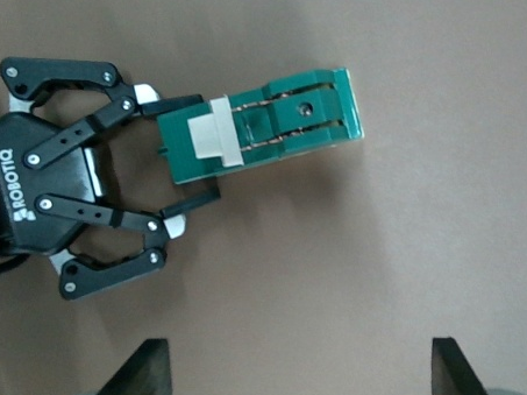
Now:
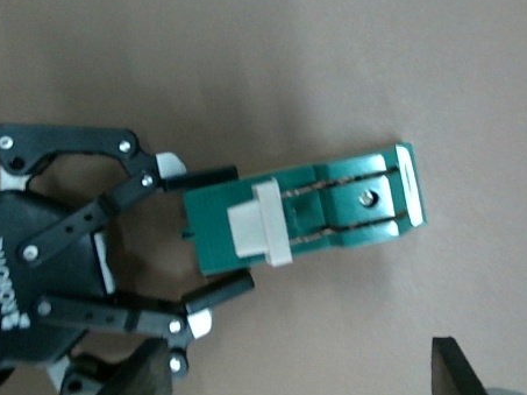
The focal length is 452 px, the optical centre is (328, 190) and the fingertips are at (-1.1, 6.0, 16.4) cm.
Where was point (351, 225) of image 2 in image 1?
[291, 132]
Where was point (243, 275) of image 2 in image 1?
[213, 190]
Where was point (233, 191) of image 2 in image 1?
[197, 112]
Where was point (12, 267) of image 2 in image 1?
[20, 171]
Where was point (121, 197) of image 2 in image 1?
[105, 118]
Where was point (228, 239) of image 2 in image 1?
[191, 147]
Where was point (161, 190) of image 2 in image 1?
[138, 114]
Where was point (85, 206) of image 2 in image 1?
[75, 124]
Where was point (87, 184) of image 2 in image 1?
[81, 115]
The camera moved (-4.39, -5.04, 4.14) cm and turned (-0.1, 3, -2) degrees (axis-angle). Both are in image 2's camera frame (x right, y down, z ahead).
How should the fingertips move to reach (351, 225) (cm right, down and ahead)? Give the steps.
In image 1: (291, 132)
Lens distortion: small
With the camera's turn undone = (291, 132) rotated by (0.1, -3, 2) degrees = (269, 129)
Shift in y = 129 − 225 = -96 px
Pixels from centre = 129 − 190 = -61 px
Depth = (focal length × move down − pixels from centre × move ahead) / shift = (452 × (-5.04) − (-61) × 4.14) / (-96) = (-2278.08 − (-252.54)) / (-96) = -2025.54 / (-96) = 21.1 cm
Right of the camera = (x − centre x) × depth / focal length = (351 − 328) × 21.1 / 452 = 1.1 cm
Down from the camera = (y − centre y) × depth / focal length = (225 − 190) × 21.1 / 452 = 1.6 cm
From the fingertips = (right, down, depth) − fingertips = (1.1, 1.6, 21.1) − (-1.1, 6.0, 16.4) = (2.2, -4.4, 4.7) cm
Between the fingers? no
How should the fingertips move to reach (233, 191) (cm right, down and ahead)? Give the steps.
In image 1: (197, 112)
Lens distortion: small
With the camera's turn undone = (197, 112) rotated by (0.1, -3, 2) degrees = (174, 105)
Shift in y = 105 − 191 = -86 px
Pixels from centre = 105 − 190 = -85 px
Depth = (focal length × move down − pixels from centre × move ahead) / shift = (452 × (-5.04) − (-85) × 4.14) / (-86) = (-2278.08 − (-351.9)) / (-86) = -1926.18 / (-86) = 22.4 cm
Right of the camera = (x − centre x) × depth / focal length = (233 − 328) × 22.4 / 452 = -4.7 cm
Down from the camera = (y − centre y) × depth / focal length = (191 − 190) × 22.4 / 452 = 0.0 cm
From the fingertips = (right, down, depth) − fingertips = (-4.7, 0.0, 22.4) − (-1.1, 6.0, 16.4) = (-3.6, -6.0, 6.0) cm
Between the fingers? no
